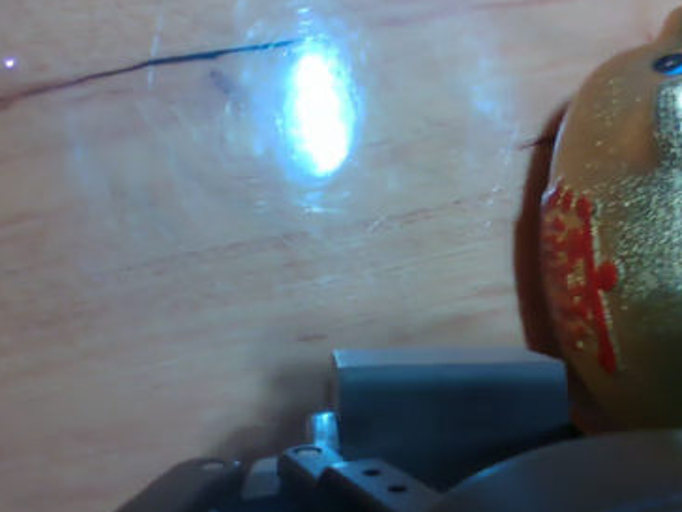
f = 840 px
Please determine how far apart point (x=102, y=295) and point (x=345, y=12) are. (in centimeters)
16.0
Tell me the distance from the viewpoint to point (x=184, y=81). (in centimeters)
35.8
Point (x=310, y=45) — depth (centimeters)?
36.0
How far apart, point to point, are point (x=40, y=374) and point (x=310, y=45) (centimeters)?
18.2
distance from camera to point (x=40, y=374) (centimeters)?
35.9
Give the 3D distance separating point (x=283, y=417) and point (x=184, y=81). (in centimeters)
15.0
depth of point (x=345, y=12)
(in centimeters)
36.1
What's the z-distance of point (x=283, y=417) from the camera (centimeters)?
36.5
